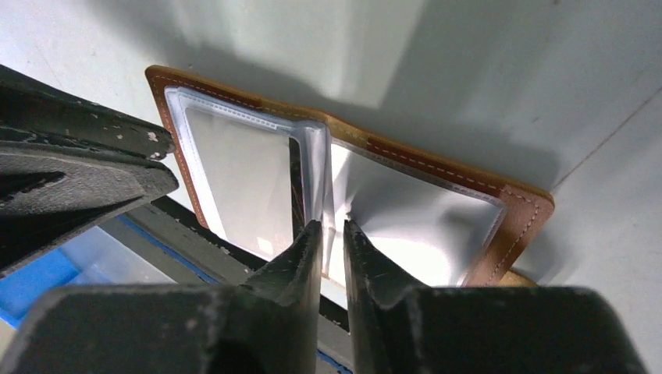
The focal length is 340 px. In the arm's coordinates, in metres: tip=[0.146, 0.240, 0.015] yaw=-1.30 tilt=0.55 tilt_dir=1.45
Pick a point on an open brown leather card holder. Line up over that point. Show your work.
Open brown leather card holder: at (468, 184)
Where the gripper would land: (333, 226)
Offset right in the picture ≈ 0.049 m
Offset up in the picture ≈ 0.042 m
Picture right, in the arm's axes = (cos(yaw), sin(yaw)) = (cos(-1.30), sin(-1.30)) = (0.267, -0.964)
Picture up, in the arm's axes = (-sin(yaw), cos(yaw)) = (0.964, 0.267)
Move = offset right × picture right + offset up × picture up = 0.049 × (0.267, -0.964) + 0.042 × (0.964, 0.267) = (0.054, -0.036) m
Goal = tip + move = (0.146, 0.240) + (0.054, -0.036) = (0.200, 0.204) m
Distance to move = √(0.054² + (-0.036)²) = 0.065 m
Lined up to begin with (within 0.02 m)? 0.065 ≥ 0.02, so no
